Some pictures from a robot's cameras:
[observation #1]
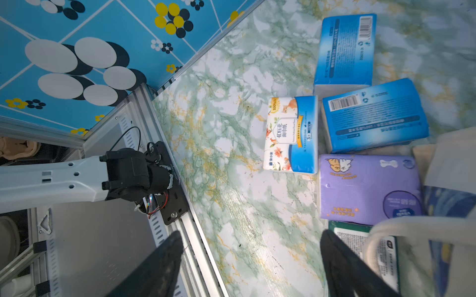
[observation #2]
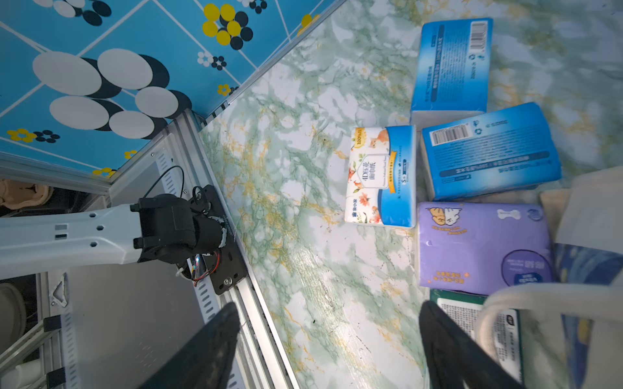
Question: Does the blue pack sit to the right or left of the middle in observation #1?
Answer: right

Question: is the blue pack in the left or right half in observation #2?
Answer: right

